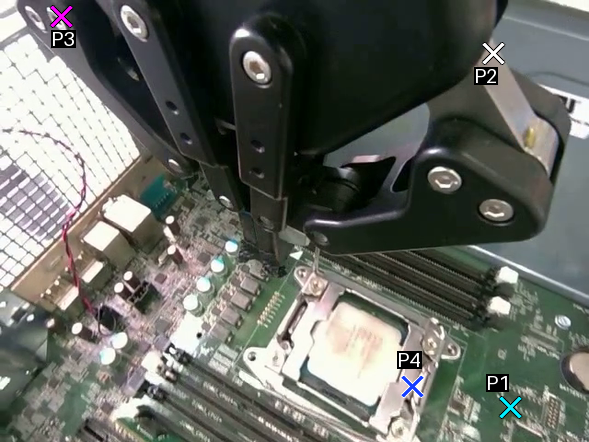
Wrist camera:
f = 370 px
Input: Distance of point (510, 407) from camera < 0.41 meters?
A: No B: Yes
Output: B
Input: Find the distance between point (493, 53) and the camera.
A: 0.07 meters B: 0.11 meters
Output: A
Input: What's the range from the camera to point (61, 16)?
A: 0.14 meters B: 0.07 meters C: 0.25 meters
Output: B
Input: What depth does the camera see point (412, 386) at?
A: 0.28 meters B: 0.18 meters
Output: B
